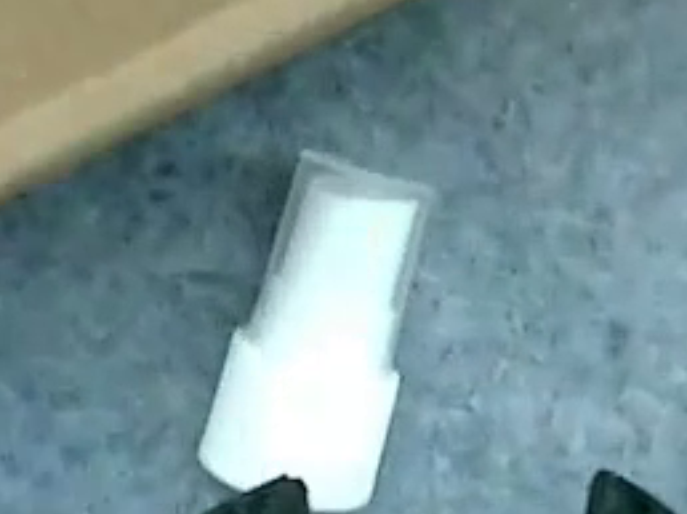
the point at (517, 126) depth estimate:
157 millimetres.
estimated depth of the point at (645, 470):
160 millimetres.
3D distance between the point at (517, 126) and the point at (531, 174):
7 millimetres.
